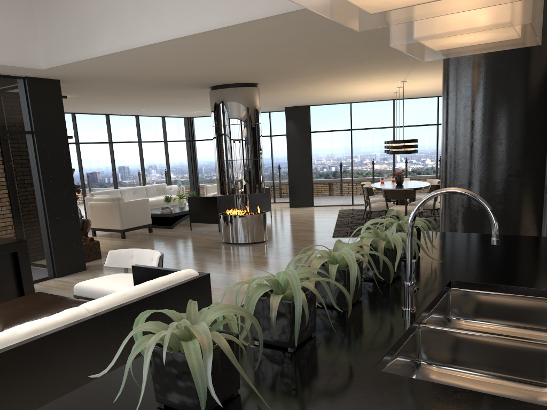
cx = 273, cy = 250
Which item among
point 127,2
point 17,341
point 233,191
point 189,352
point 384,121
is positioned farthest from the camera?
point 384,121

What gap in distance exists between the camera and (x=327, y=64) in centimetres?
649

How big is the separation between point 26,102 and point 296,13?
4138mm

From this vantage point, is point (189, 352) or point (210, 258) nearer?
point (189, 352)

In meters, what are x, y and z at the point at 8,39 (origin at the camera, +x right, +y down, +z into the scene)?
(-3.03, -2.42, 5.40)

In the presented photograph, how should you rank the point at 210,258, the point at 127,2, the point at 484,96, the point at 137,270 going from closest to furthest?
the point at 484,96
the point at 137,270
the point at 127,2
the point at 210,258

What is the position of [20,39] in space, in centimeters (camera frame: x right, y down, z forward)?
(-296, -246, 552)

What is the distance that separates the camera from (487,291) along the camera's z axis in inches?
73.3

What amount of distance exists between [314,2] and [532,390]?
4.42ft

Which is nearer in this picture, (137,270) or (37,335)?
(37,335)

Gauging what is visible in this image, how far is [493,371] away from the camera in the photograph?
1466 mm

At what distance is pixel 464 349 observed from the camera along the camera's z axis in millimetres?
1500

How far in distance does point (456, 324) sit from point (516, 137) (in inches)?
90.5

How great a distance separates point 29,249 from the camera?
6.45 m

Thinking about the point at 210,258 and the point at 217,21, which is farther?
the point at 210,258

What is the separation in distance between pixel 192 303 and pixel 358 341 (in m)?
0.53

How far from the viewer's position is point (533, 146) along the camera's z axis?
3.65 metres

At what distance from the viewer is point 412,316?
61.0 inches

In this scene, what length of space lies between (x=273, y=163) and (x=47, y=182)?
8.64 meters

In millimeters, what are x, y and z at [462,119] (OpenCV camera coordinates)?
(1451, -1006, 3624)

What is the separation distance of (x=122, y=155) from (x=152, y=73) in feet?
21.4

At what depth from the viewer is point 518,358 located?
1.42 m

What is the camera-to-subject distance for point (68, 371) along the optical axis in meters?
2.58
